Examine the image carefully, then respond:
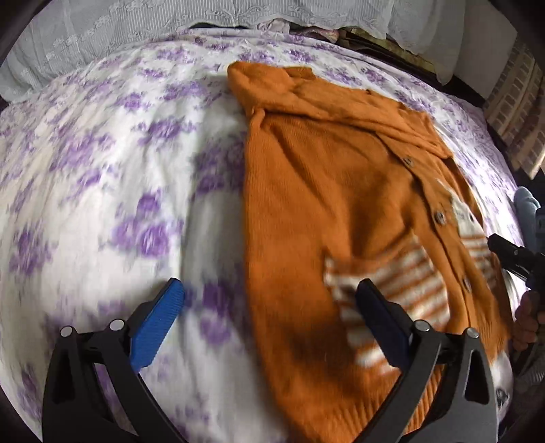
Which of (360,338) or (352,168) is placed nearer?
(360,338)

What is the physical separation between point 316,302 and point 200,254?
0.067 meters

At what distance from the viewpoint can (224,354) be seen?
0.088 m

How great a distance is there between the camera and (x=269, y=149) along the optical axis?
148mm

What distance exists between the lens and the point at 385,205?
133 mm

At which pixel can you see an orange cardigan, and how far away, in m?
(306, 211), 0.127 m

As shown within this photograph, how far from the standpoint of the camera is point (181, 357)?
8.2 cm

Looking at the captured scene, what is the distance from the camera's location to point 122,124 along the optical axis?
0.148 meters

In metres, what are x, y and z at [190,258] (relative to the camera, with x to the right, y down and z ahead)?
(-0.043, 0.019, 0.108)

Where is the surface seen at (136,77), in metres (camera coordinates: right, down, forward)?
(-0.193, -0.211, 0.200)

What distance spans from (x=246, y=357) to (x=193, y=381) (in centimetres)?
3.1

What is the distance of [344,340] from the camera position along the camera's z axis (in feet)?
0.291

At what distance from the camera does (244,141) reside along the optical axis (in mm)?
159

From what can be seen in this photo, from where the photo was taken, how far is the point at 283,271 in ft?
0.345

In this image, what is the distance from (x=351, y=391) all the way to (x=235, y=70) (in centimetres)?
31.7

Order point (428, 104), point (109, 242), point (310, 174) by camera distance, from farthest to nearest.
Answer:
point (428, 104) → point (310, 174) → point (109, 242)

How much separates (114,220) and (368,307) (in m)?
0.155

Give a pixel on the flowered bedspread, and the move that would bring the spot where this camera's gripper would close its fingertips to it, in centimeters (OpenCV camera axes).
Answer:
(102, 170), offset (-12.9, -7.6, -1.1)
